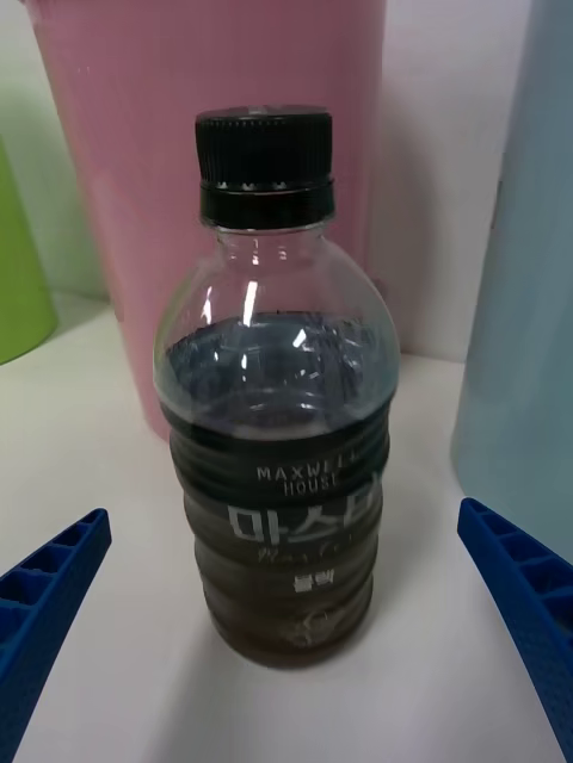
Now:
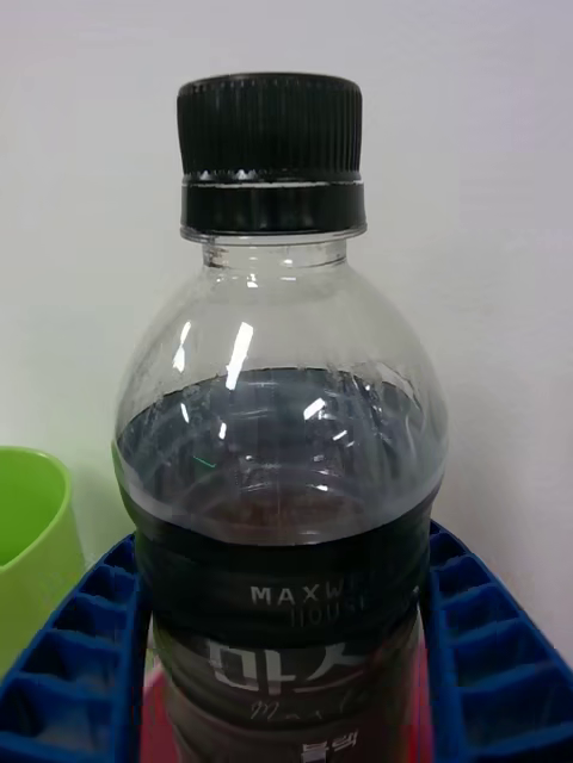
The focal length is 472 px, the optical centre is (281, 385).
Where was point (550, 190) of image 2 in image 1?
out of view
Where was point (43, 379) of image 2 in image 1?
out of view
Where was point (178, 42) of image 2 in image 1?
out of view
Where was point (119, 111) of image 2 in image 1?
out of view
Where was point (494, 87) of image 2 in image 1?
out of view
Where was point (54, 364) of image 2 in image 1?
out of view
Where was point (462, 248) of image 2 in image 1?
out of view
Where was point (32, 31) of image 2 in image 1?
out of view
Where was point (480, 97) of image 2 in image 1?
out of view
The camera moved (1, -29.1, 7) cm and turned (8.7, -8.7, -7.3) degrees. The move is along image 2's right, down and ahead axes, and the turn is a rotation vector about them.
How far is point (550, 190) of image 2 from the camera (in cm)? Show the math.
Same point in image 1: out of view, so can't triangulate
Depth ≈ 23.3 cm
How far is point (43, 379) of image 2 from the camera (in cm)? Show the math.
Same point in image 1: out of view, so can't triangulate
Depth ≈ 37.7 cm
